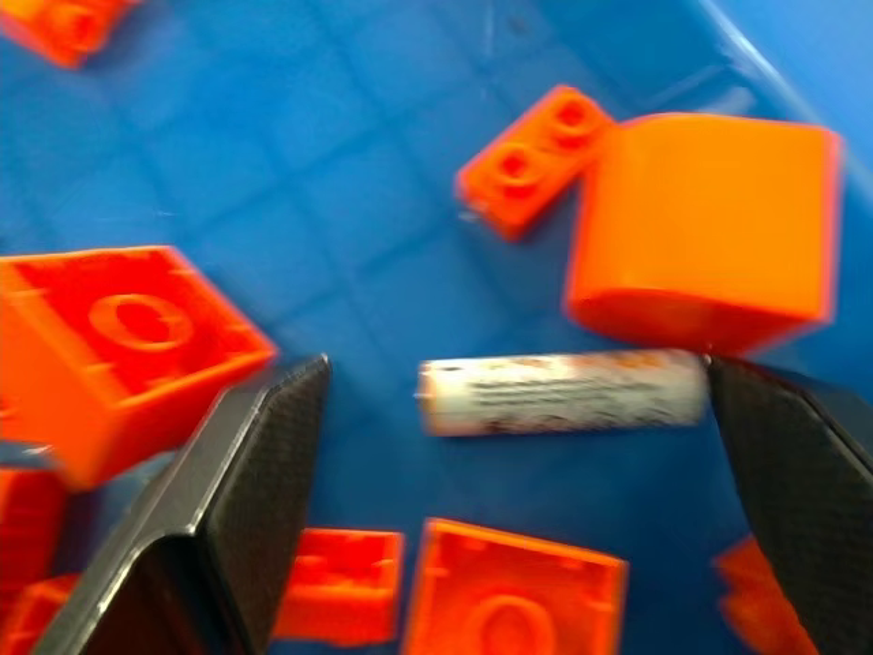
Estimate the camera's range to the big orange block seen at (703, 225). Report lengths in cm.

8.2cm.

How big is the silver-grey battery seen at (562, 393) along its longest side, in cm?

5.2cm.

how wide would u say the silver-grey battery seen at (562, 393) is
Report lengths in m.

0.014m.

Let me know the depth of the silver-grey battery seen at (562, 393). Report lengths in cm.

9.5cm.

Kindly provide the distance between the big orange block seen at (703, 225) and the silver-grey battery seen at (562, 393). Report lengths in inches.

1.4in.

